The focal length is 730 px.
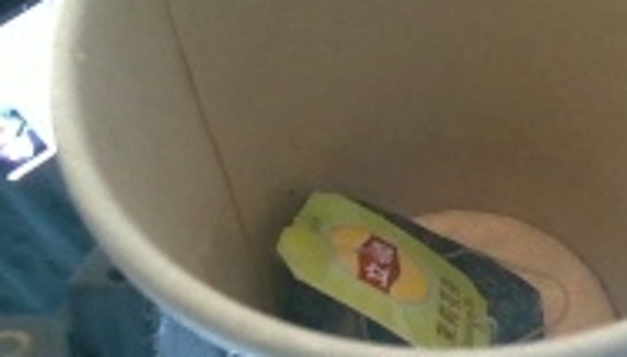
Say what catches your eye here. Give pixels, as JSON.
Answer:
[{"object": "yellow tea-bag packet", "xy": [398, 278]}]

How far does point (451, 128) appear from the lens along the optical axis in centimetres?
13.6

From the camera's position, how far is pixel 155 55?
3.24 inches

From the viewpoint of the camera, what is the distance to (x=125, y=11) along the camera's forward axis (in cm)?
7.6

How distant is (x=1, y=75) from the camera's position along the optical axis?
1884mm

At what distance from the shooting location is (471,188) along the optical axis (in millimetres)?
151

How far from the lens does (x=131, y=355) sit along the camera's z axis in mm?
73

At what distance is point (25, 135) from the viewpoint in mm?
1944

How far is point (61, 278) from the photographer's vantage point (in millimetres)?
2360
